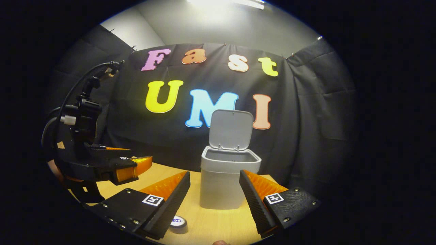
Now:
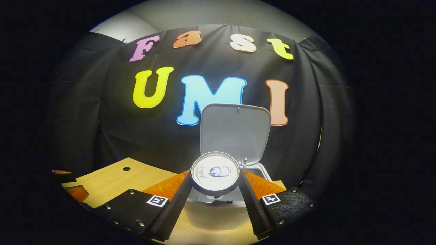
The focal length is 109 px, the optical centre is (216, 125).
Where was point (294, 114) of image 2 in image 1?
[276, 121]
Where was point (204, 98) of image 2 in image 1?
[207, 107]
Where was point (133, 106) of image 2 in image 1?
[145, 111]
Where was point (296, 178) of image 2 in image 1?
[283, 172]
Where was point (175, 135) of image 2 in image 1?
[183, 136]
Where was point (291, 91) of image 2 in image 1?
[273, 103]
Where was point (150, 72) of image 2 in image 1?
[162, 83]
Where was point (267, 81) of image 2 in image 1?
[254, 96]
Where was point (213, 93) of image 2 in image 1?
[214, 104]
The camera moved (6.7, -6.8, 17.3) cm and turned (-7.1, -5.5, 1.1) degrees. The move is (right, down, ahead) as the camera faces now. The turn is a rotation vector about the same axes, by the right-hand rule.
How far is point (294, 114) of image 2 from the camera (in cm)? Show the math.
Match in image 1: (276, 121)
Lens distortion: too large to triangulate
Depth by eye: about 53.1 cm
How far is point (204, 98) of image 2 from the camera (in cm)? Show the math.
Match in image 1: (207, 107)
Lens distortion: too large to triangulate
Depth by eye: about 53.4 cm
